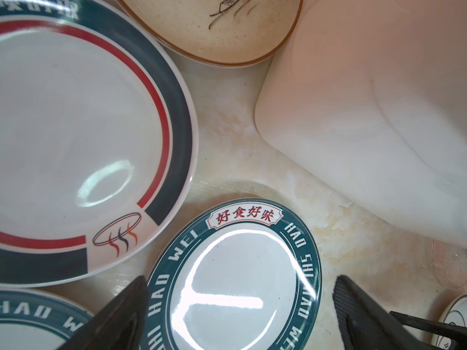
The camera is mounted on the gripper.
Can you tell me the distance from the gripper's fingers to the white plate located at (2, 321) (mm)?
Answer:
approximately 163mm
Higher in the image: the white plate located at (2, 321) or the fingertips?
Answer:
the fingertips
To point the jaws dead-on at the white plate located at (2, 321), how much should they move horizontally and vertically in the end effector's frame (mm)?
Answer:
left by 153mm; down by 54mm
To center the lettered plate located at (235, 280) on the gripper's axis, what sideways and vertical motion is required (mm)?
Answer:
left by 7mm; down by 97mm
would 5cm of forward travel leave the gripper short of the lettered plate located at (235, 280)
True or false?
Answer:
true
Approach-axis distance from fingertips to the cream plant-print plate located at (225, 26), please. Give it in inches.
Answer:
approximately 6.3in
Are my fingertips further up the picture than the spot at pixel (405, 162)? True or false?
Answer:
false
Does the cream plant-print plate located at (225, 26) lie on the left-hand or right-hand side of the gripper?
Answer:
left
